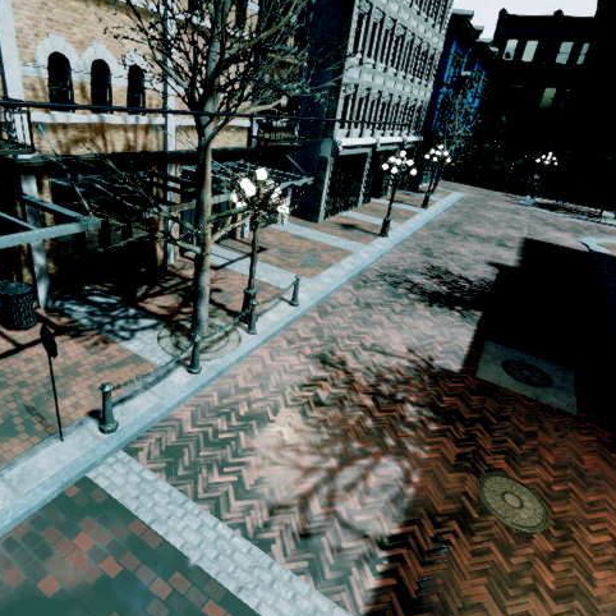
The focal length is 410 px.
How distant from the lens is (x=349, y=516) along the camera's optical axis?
6.03 meters

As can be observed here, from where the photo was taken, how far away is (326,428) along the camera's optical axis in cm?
751

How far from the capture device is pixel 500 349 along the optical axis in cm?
1116

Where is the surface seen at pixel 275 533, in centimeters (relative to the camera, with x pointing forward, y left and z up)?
(560, 46, -303)

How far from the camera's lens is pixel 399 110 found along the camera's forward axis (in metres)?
23.8

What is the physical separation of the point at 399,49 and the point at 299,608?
24.0 meters

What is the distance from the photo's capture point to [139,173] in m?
10.5

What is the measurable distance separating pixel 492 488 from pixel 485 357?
4355 mm

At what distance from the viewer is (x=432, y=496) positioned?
6.61 m

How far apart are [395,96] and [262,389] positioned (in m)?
20.6

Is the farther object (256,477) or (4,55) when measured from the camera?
(4,55)

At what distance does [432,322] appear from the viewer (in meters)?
12.0

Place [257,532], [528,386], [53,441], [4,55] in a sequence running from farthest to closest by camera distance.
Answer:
[528,386] > [4,55] > [53,441] > [257,532]

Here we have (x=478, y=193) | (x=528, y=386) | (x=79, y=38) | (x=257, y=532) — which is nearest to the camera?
(x=257, y=532)

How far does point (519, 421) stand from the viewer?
8.63 meters

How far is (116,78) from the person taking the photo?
29.7 feet

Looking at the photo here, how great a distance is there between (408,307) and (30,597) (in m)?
10.7

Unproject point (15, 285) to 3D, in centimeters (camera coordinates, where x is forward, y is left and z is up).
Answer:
(822, 618, 47)

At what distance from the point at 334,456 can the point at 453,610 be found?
2.49 m

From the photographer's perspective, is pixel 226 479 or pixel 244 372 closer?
pixel 226 479

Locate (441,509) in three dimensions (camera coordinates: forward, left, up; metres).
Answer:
(6.42, -1.99, -3.02)

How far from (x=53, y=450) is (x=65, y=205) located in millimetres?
5898

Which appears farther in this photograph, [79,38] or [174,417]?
[79,38]
